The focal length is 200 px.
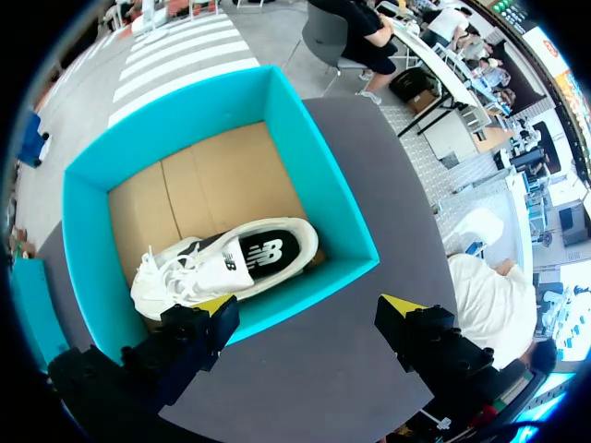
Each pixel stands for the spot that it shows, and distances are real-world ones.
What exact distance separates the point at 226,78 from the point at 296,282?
0.295 metres

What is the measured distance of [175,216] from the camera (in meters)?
0.265

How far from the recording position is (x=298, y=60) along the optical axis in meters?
1.384

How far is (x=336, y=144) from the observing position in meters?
0.376

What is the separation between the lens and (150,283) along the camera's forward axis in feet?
0.573

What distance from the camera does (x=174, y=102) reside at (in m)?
0.173

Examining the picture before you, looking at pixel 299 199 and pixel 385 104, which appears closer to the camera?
pixel 299 199

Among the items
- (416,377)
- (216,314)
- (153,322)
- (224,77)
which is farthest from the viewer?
(416,377)

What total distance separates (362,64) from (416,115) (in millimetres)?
1066

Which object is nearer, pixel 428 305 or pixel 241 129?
pixel 241 129

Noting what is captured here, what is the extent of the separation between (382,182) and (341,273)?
0.888ft

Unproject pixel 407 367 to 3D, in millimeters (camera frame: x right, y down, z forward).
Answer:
(43, 61, 60)

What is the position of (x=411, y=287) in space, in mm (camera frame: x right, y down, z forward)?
(228, 133, 373)

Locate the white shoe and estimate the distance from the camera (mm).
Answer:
(232,264), 189 mm

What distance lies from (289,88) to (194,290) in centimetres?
27.1

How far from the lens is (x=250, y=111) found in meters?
0.281

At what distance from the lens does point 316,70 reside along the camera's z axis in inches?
55.44

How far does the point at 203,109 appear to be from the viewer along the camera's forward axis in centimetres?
21.9
